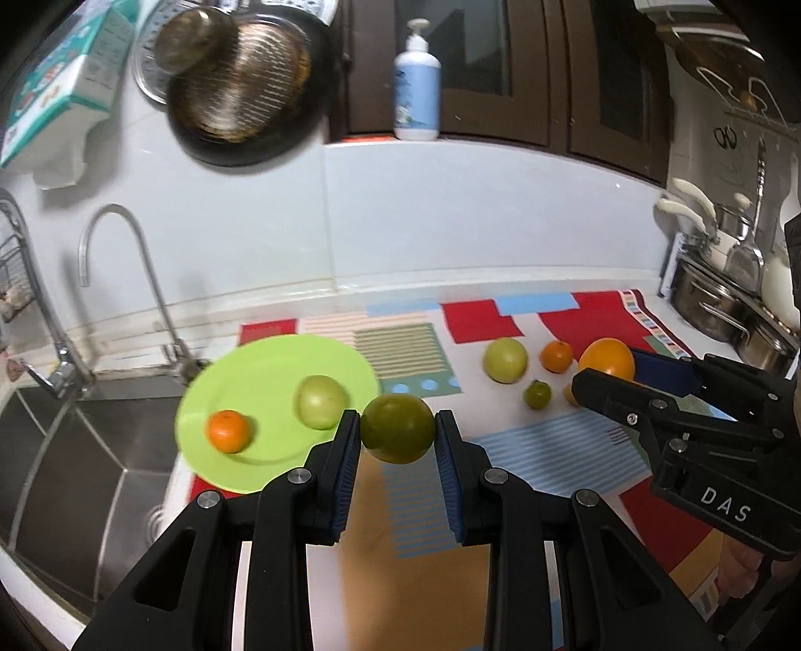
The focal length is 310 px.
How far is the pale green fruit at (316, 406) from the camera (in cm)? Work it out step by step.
Real span ≈ 5.0 cm
Edge pixels: (303, 424), (336, 380)
Span in the image = √((336 - 303)² + (424 - 380)²) = 55 px
Depth = focal length × real span / span in the image = 310 × 5.0 / 55 = 28.2 cm
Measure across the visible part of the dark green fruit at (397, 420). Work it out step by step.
Real span ≈ 2.8 cm
Edge pixels: (397, 393), (397, 464)
Span in the image = 464 - 393 = 71 px
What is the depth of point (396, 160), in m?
0.346
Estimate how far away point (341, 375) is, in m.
0.328
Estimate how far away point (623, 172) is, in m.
0.438
